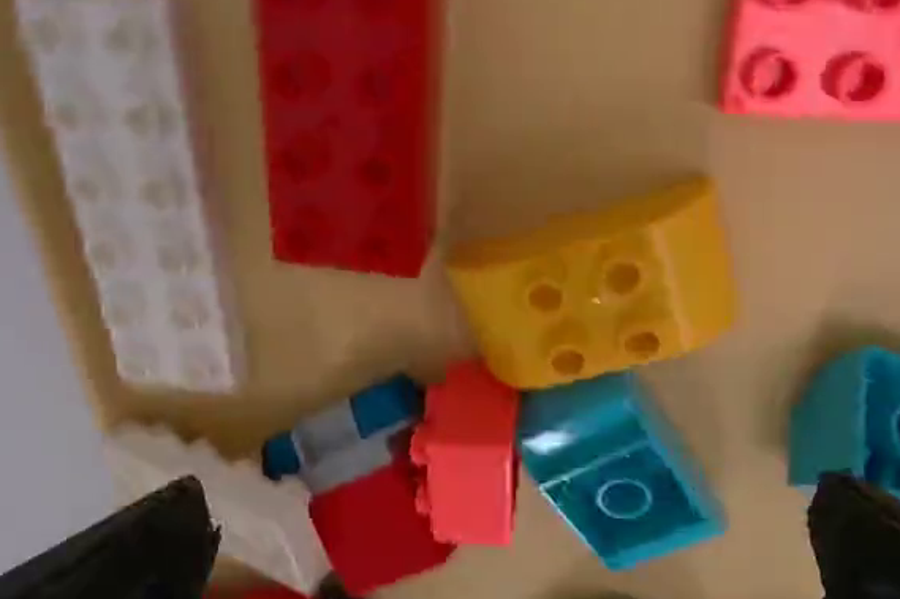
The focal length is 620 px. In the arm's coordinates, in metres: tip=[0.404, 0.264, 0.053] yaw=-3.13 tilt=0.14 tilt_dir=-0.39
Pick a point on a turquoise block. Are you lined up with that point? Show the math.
Turquoise block: at (600, 411)
Where the gripper would land: (540, 349)
Gap right in the picture ≈ 0.015 m
Gap up in the picture ≈ -0.016 m
Picture right, in the arm's axes = (cos(yaw), sin(yaw)) = (cos(-3.13), sin(-3.13)) = (-1.000, -0.012)
Picture up, in the arm's axes = (-sin(yaw), cos(yaw)) = (0.012, -1.000)
Move = gap right × picture right + gap up × picture up = 0.015 × (-1.000, -0.012) + (-0.016) × (0.012, -1.000) = (-0.015, 0.016) m
Target = tip + move = (0.404, 0.264) + (-0.015, 0.016) = (0.389, 0.280) m
Length of the move = √((-0.015)² + 0.016²) = 0.022 m
Lined up (within 0.02 m)? 0.022 ≥ 0.02, so no
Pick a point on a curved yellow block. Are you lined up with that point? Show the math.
Curved yellow block: at (608, 286)
Where the gripper would land: (540, 349)
Gap right in the picture ≈ 0.014 m
Gap up in the picture ≈ 0.016 m
Picture right, in the arm's axes = (cos(yaw), sin(yaw)) = (cos(-3.13), sin(-3.13)) = (-1.000, -0.012)
Picture up, in the arm's axes = (-sin(yaw), cos(yaw)) = (0.012, -1.000)
Move = gap right × picture right + gap up × picture up = 0.014 × (-1.000, -0.012) + 0.016 × (0.012, -1.000) = (-0.014, -0.016) m
Target = tip + move = (0.404, 0.264) + (-0.014, -0.016) = (0.390, 0.248) m
Length of the move = √((-0.014)² + (-0.016)²) = 0.021 m
Lined up (within 0.02 m)? 0.021 ≥ 0.02, so no
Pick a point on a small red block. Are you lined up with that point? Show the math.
Small red block: at (468, 470)
Where the gripper would land: (540, 349)
Gap right in the picture ≈ -0.015 m
Gap up in the picture ≈ -0.028 m
Picture right, in the arm's axes = (cos(yaw), sin(yaw)) = (cos(-3.13), sin(-3.13)) = (-1.000, -0.012)
Picture up, in the arm's axes = (-sin(yaw), cos(yaw)) = (0.012, -1.000)
Move = gap right × picture right + gap up × picture up = -0.015 × (-1.000, -0.012) + (-0.028) × (0.012, -1.000) = (0.015, 0.028) m
Target = tip + move = (0.404, 0.264) + (0.015, 0.028) = (0.419, 0.292) m
Length of the move = √(0.015² + 0.028²) = 0.032 m
Lined up (within 0.02 m)? 0.032 ≥ 0.02, so no
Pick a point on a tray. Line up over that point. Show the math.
Tray: at (576, 27)
Where the gripper would land: (540, 349)
Gap right in the picture ≈ 0.006 m
Gap up in the picture ≈ 0.068 m
Picture right, in the arm's axes = (cos(yaw), sin(yaw)) = (cos(-3.13), sin(-3.13)) = (-1.000, -0.012)
Picture up, in the arm's axes = (-sin(yaw), cos(yaw)) = (0.012, -1.000)
Move = gap right × picture right + gap up × picture up = 0.006 × (-1.000, -0.012) + 0.068 × (0.012, -1.000) = (-0.005, -0.068) m
Target = tip + move = (0.404, 0.264) + (-0.005, -0.068) = (0.399, 0.196) m
Length of the move = √((-0.005)² + (-0.068)²) = 0.068 m
Already lined up (within 0.02 m)? 0.068 ≥ 0.02, so no
